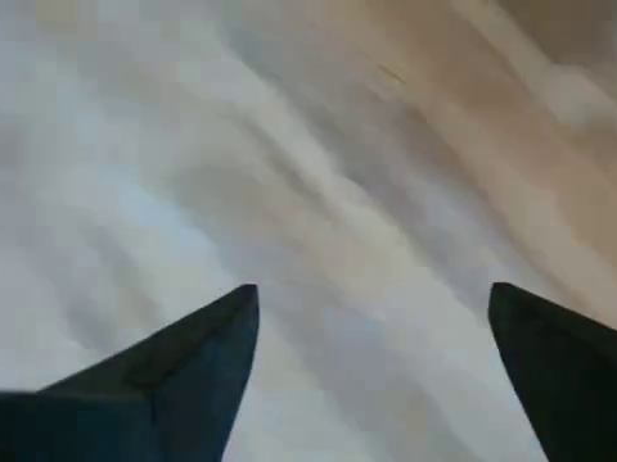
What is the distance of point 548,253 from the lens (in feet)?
0.79

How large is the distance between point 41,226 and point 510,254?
28.8 cm

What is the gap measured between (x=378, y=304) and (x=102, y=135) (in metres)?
0.21

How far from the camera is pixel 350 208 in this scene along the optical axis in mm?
256

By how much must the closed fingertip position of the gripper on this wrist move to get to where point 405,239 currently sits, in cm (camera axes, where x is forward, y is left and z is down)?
(14.1, -3.9, -1.4)

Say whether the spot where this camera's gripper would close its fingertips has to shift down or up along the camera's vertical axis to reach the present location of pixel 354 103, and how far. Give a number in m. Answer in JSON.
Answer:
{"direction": "up", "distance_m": 0.102}

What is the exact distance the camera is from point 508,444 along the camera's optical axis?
22.0 centimetres

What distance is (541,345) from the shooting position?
80mm

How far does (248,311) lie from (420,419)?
0.18 metres

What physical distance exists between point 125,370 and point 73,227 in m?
0.24

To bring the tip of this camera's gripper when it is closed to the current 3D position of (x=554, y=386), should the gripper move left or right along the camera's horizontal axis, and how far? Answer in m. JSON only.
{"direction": "right", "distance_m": 0.028}

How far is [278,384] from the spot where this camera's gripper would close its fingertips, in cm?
15.2

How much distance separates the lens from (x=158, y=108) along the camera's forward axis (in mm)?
281

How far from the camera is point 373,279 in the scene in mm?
246

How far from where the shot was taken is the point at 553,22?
0.27m

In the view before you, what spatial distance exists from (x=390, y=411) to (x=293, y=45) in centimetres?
23.9

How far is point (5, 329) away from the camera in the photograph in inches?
10.17

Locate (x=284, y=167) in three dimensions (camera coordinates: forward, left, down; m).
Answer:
(0.265, 0.014, -0.040)

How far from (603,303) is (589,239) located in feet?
0.13

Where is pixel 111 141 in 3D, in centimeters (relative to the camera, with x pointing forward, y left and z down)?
(27.8, 12.6, -5.7)

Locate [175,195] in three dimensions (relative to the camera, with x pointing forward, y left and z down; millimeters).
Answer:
(267, 82, -22)

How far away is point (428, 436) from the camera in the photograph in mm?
224
